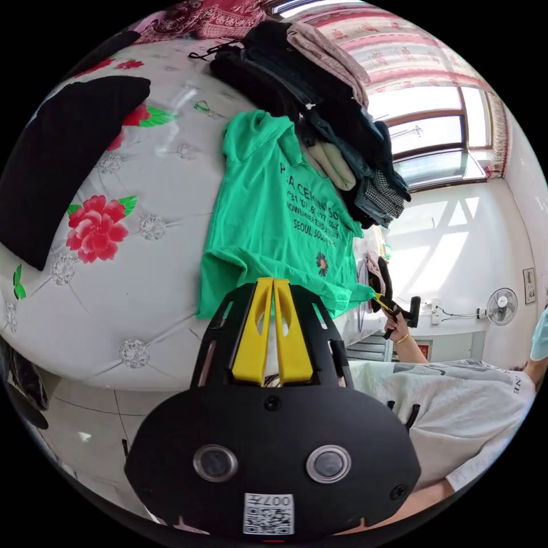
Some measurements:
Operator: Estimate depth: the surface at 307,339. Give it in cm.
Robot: approximately 8 cm
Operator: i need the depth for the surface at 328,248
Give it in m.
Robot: approximately 0.48 m
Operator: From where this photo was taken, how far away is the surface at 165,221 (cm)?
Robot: approximately 17 cm
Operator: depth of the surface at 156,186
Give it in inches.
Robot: approximately 6 in
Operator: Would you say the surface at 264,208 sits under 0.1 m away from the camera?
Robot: no
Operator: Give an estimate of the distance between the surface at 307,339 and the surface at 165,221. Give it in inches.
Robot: approximately 8 in
